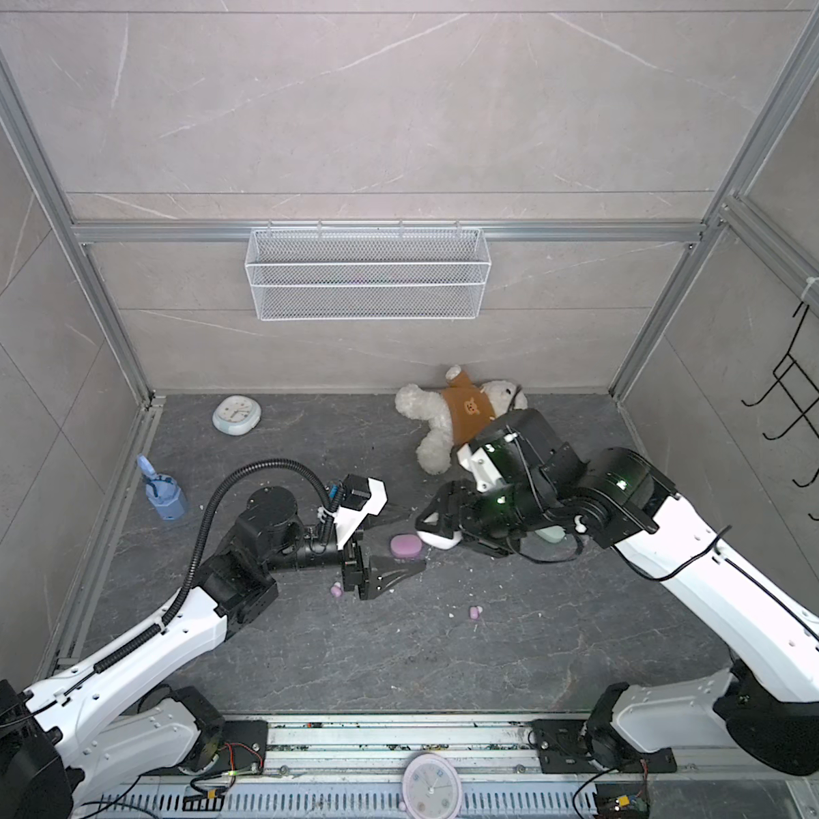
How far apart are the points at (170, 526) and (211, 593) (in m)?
0.498
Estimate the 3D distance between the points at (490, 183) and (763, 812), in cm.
105.4
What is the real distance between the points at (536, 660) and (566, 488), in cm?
51.8
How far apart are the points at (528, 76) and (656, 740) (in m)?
0.934
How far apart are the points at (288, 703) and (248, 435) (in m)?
0.568
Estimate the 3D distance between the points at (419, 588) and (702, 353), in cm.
72.8
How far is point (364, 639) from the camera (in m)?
0.860
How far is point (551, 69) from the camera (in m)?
0.756
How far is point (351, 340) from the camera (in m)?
1.149
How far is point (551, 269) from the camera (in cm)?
101.7
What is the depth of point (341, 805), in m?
0.710
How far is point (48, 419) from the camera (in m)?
0.903
